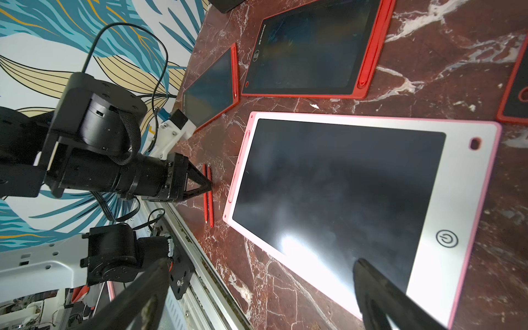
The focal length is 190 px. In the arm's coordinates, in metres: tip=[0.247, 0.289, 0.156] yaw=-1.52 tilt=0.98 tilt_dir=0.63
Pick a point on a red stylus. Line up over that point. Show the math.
Red stylus: pixel (211, 221)
Going straight down, the gripper lands at: (342, 246)
Gap right in the picture: about -0.234 m
Gap up in the picture: about 0.024 m
Picture right, in the arm's axes = (cos(yaw), sin(yaw)) = (cos(-1.52), sin(-1.52)) = (0.051, -0.999)
Picture up, in the arm's axes = (-sin(yaw), cos(yaw)) = (0.999, 0.051)
Move = gap right * picture right + gap up * picture up = -0.234 * (0.051, -0.999) + 0.024 * (0.999, 0.051) = (0.012, 0.235) m
New position = tip + move = (0.247, 0.289) + (0.012, 0.235) = (0.259, 0.524) m
Distance to move = sqrt(0.012^2 + 0.235^2) = 0.235 m
Already lined up (within 0.02 m)? 0.235 >= 0.02, so no
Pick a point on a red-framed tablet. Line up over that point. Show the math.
Red-framed tablet: pixel (319, 43)
Going straight down, the gripper lands at: (342, 246)
Gap right in the picture: about 0.003 m
Gap up in the picture: about 0.252 m
Picture right, in the arm's axes = (cos(yaw), sin(yaw)) = (cos(-1.52), sin(-1.52)) = (0.051, -0.999)
Picture up, in the arm's axes = (-sin(yaw), cos(yaw)) = (0.999, 0.051)
Move = gap right * picture right + gap up * picture up = 0.003 * (0.051, -0.999) + 0.252 * (0.999, 0.051) = (0.252, 0.010) m
New position = tip + move = (0.247, 0.289) + (0.252, 0.010) = (0.499, 0.299) m
Distance to move = sqrt(0.252^2 + 0.010^2) = 0.252 m
Already lined up (within 0.02 m)? 0.252 >= 0.02, so no
